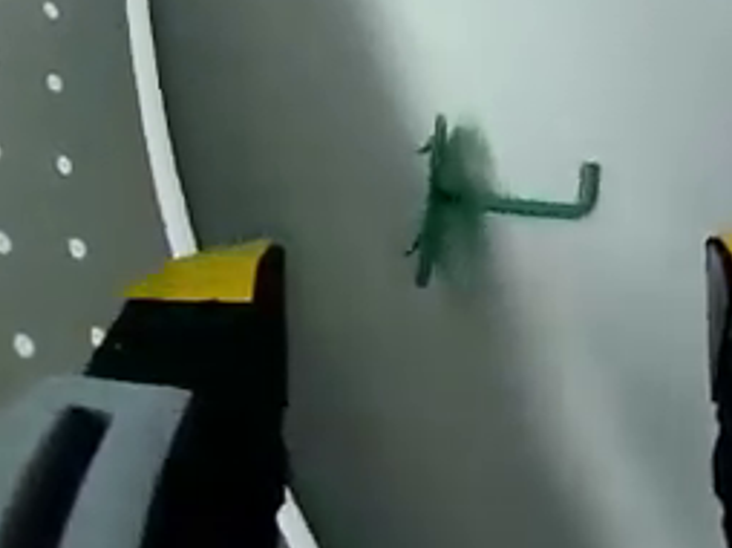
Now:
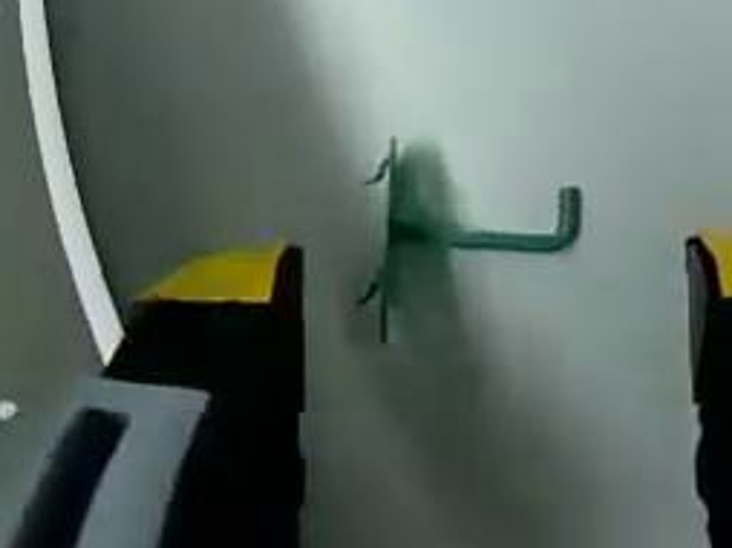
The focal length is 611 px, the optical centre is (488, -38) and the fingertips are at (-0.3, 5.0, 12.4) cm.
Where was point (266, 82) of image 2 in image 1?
[337, 70]
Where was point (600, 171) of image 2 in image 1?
[630, 153]
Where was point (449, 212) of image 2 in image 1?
[486, 180]
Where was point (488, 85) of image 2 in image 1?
[526, 72]
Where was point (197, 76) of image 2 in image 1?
[280, 66]
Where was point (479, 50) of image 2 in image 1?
[520, 43]
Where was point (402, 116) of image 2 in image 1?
[451, 97]
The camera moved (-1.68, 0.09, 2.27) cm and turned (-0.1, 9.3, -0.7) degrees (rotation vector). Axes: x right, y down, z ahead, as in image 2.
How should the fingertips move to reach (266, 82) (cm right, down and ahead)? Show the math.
Same point in image 1: (337, 70)
Lens distortion: too large to triangulate
Estimated depth ≈ 14.5 cm
Right of the camera ≈ -5.6 cm
Down from the camera ≈ 3.0 cm
From the fingertips = (right, down, depth) − fingertips = (-5.6, 3.0, 14.5) − (-0.3, 5.0, 12.4) = (-5.3, -2.0, 2.1) cm
Would closing now pinch that exact spot? no
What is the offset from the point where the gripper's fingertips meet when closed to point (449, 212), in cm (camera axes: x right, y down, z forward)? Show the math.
Same point in image 1: (486, 180)
Lens distortion: large, but it has little effect on this depth
Corrected for the turn = (486, 180) rotated by (0.1, -9.3, 0.7) degrees = (383, 181)
Parallax in x = 383 − 449 = -66 px
Pixels from centre = 383 − 488 = -105 px
Depth = (focal length × move right − pixels from centre × move ahead) / parallax = (611 × (-1.68) − (-105) × 2.27) / (-66) = (-1026.48 − (-238.35)) / (-66) = -788.13 / (-66) = 11.9 cm
Right of the camera ≈ -0.8 cm
Down from the camera ≈ 5.2 cm
From the fingertips = (right, down, depth) − fingertips = (-0.8, 5.2, 11.9) − (-0.3, 5.0, 12.4) = (-0.5, 0.2, -0.5) cm
Would closing now pinch that exact spot? yes
